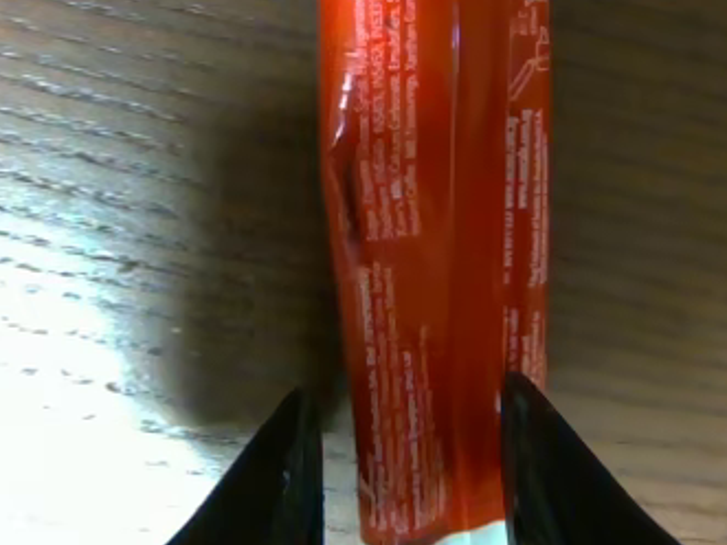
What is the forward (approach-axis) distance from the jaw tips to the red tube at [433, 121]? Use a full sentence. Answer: The forward distance from the fingertips along the tool axis to the red tube at [433, 121] is 0.6cm.
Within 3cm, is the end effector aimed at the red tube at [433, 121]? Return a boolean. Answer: False
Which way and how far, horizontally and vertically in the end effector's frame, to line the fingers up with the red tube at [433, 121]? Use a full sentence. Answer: To line the gripper up with the red tube at [433, 121] in its own frame, it should move 0.5cm to the right and 4.3cm up.
